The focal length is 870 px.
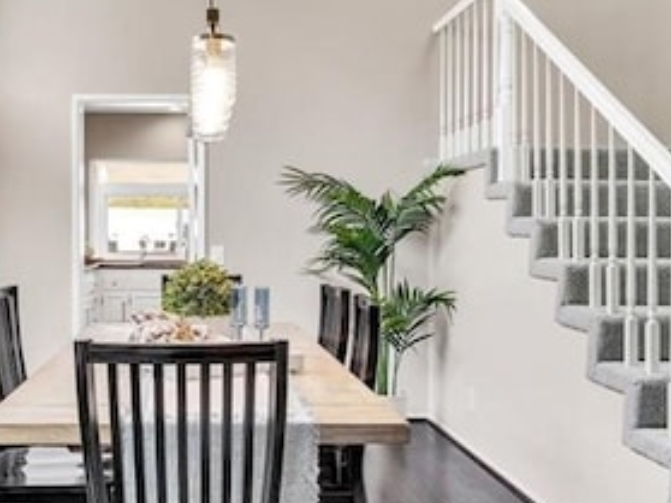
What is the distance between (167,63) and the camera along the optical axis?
17.8 ft

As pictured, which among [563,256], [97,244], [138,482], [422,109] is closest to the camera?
[138,482]

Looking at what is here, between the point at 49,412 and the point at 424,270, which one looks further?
the point at 424,270

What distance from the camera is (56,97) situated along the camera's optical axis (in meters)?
5.35

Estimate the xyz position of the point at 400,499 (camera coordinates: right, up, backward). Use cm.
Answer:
(28, -112, -406)

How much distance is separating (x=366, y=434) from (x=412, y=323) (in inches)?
125

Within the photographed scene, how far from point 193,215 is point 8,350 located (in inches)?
97.2

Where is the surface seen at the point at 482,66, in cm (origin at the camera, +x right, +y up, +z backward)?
(80, 103, -496)

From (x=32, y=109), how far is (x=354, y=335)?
3.10 meters

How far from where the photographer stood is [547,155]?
13.3ft

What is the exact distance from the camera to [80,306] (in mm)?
5436

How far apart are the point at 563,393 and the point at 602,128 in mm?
2625

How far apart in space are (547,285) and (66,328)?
305 cm

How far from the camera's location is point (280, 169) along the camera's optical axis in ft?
18.3

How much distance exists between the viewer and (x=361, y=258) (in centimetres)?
513

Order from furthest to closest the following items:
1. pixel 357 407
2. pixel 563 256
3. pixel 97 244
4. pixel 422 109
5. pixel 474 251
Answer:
pixel 97 244 > pixel 422 109 > pixel 474 251 > pixel 563 256 > pixel 357 407

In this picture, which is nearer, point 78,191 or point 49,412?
point 49,412

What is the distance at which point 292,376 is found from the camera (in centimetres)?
276

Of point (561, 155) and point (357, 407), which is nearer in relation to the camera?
point (357, 407)

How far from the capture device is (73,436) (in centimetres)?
205

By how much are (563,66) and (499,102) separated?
0.83 metres

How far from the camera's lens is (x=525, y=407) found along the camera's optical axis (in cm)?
413

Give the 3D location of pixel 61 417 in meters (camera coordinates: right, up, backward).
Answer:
(-0.69, -0.42, -2.10)
